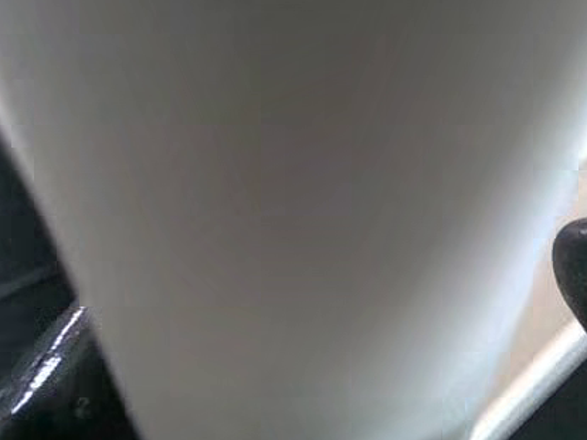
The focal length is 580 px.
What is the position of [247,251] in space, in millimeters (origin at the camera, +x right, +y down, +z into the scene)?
(-5, 3, 58)

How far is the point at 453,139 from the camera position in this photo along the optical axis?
0.209 ft

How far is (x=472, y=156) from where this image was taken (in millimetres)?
72

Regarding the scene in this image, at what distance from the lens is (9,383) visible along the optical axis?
0.214 feet

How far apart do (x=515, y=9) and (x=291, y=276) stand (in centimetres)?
3.9

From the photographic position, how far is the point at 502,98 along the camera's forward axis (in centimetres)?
7.1

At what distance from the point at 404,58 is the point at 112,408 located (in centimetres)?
4.7

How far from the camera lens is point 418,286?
0.225ft

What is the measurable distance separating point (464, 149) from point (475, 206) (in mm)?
12

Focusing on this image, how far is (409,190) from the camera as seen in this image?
6.1 centimetres

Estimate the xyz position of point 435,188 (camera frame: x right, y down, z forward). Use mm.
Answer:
(17, -4, 65)

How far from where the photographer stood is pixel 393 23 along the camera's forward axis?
0.049 metres

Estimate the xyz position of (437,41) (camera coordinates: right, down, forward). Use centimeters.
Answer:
(1.4, -1.7, 5.3)

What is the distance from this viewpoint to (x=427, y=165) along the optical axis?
6.1cm

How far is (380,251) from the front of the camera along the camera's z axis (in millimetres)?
61

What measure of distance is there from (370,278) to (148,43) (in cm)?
3.3

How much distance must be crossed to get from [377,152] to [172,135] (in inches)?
0.77
